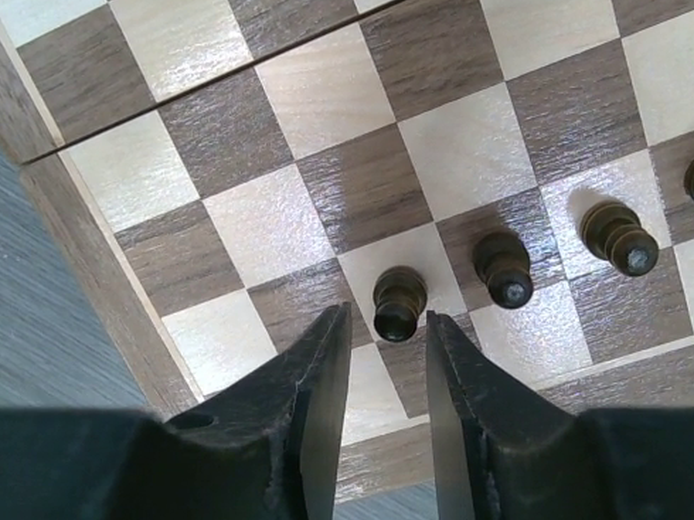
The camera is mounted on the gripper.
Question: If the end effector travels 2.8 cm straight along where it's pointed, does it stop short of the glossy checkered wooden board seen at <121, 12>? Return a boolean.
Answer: true

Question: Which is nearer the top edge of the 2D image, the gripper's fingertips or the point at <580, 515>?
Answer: the gripper's fingertips

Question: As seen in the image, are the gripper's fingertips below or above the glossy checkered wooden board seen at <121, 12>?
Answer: below

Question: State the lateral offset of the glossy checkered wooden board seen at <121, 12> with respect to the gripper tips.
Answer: left by 70 mm

